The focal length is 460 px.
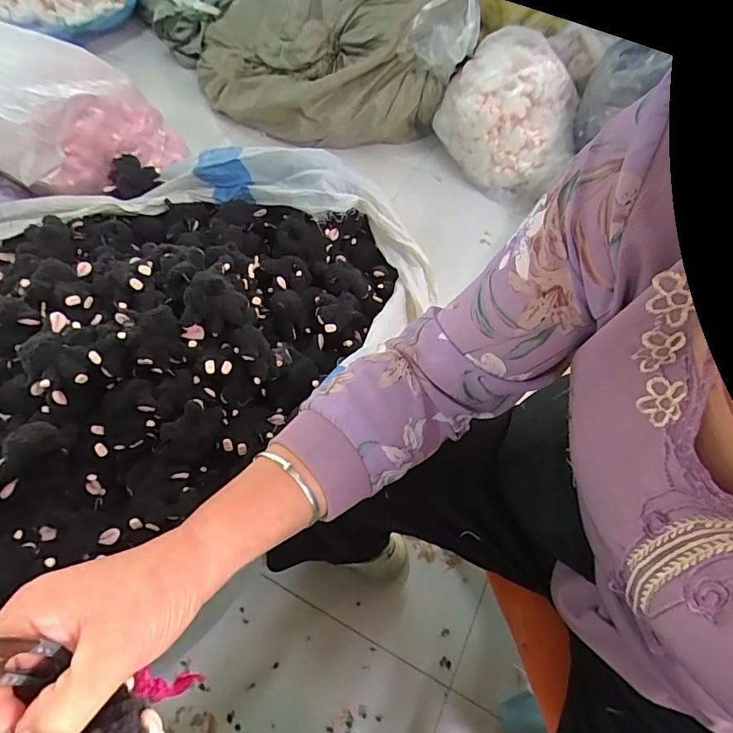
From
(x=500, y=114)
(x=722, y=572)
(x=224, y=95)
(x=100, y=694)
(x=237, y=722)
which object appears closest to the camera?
(x=100, y=694)

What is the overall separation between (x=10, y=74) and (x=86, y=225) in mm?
281

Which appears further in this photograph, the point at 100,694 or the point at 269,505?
the point at 269,505

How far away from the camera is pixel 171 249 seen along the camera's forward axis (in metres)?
0.911

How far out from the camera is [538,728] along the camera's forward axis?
25.05 inches

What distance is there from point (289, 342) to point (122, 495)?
1.441 ft

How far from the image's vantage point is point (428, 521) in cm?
48.5

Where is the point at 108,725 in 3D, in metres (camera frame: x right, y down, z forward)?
(-0.117, 0.163, 0.211)

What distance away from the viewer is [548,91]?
3.950 ft

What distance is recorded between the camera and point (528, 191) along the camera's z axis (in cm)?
130.8

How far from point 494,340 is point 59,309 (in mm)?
779

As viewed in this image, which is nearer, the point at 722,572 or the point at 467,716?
the point at 722,572

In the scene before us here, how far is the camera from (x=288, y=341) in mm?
1027

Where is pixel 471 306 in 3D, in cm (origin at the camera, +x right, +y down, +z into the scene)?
(7.9, -4.5, 34.9)

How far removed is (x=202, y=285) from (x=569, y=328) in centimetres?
67.0

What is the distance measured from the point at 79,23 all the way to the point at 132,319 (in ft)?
4.391

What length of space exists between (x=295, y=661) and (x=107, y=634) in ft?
2.053

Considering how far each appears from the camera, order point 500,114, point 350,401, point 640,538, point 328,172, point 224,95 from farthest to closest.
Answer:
point 224,95 → point 500,114 → point 328,172 → point 350,401 → point 640,538

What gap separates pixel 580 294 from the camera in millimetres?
288

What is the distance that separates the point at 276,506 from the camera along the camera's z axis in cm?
30.4

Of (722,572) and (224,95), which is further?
(224,95)

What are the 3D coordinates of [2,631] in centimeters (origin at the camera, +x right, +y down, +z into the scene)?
(-16.9, 12.3, 21.5)

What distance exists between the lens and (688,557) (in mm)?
264
